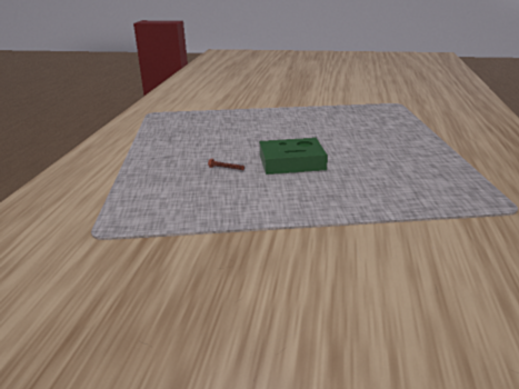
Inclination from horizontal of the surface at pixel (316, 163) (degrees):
90
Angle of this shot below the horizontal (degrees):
26
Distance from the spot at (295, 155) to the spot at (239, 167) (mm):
63
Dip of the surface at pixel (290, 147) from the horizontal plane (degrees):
0
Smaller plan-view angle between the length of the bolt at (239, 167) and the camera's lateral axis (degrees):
24
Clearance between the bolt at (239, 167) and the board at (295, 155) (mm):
21
